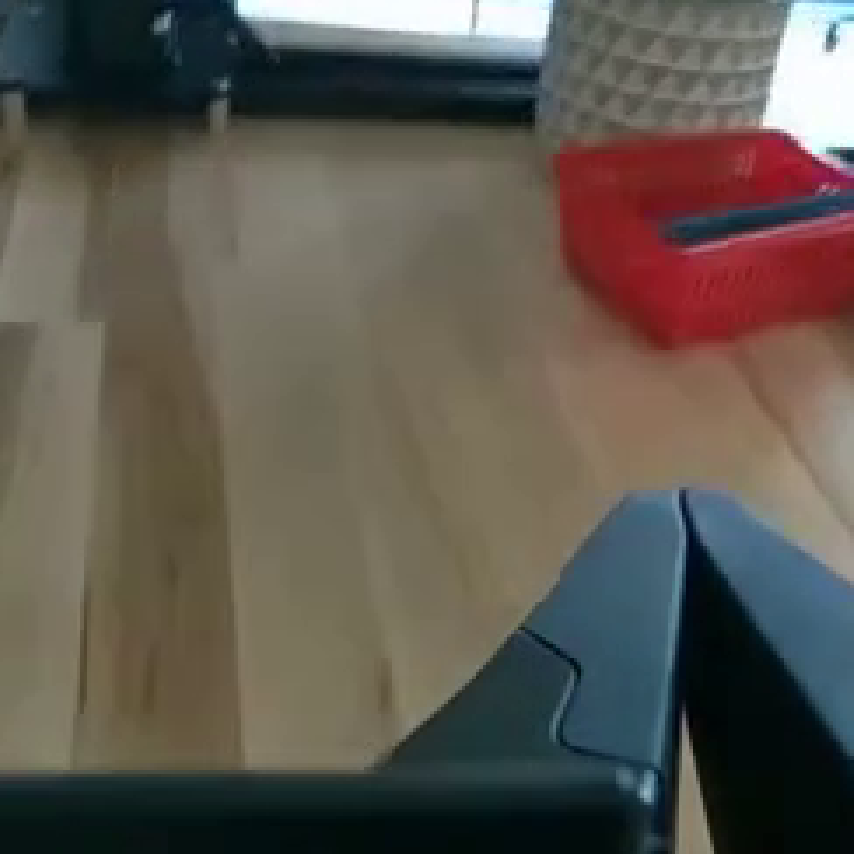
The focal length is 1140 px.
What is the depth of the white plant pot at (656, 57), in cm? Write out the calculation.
Real span ~ 12.3 cm
Opposite edges: (548, 50), (773, 83)
Span in pixels = sqrt((773 - 548)**2 + (83 - 50)**2) = 227 px
Distance = focal length * real span / span in pixels = 1140 * 12.3 / 227 = 61.8 cm
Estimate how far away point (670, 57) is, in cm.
58.3
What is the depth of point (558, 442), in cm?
44.8
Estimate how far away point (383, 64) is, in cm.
71.7
